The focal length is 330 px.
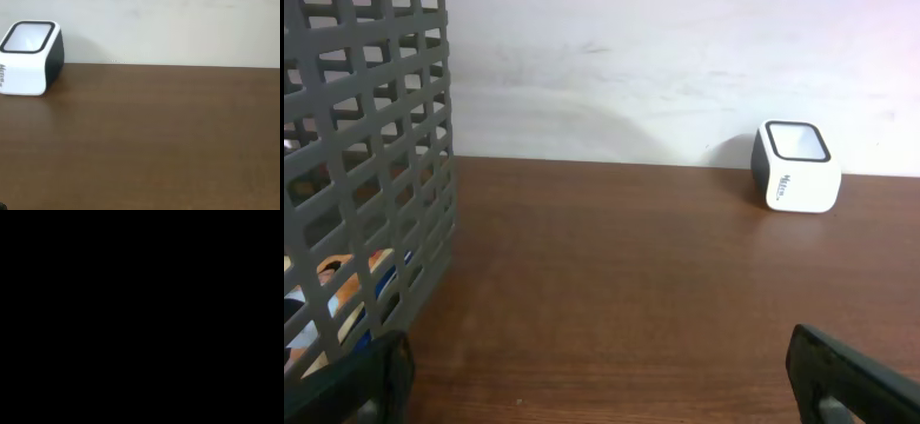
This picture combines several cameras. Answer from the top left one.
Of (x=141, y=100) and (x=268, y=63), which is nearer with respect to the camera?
(x=141, y=100)

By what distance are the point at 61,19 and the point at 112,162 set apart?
343 mm

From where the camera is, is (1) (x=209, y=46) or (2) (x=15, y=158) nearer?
(2) (x=15, y=158)

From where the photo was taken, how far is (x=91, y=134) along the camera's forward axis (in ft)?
1.433

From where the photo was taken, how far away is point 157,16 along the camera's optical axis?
591mm

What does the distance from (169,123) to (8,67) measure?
0.265 meters

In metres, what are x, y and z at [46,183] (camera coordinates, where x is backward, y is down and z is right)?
(-0.361, 0.085, -0.100)

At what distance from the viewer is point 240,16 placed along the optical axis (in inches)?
22.47

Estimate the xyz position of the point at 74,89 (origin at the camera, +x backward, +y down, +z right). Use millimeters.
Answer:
(-552, -26, -108)

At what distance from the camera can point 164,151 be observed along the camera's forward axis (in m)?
0.400

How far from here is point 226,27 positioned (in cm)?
58.5

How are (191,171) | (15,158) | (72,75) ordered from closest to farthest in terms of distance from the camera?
(191,171) < (15,158) < (72,75)

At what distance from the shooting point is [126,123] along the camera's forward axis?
18.01 inches

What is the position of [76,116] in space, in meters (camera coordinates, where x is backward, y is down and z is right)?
(-0.479, 0.016, -0.091)

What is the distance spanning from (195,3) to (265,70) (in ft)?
0.595

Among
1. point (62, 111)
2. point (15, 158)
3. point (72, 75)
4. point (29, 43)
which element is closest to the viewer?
point (15, 158)

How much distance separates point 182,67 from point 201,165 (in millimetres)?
283

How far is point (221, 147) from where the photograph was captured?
15.78 inches

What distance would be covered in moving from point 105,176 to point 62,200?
52 mm

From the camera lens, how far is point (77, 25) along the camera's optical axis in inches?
24.37

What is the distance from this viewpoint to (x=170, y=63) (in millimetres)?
634

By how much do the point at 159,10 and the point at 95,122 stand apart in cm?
25.0

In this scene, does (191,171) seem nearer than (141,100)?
Yes
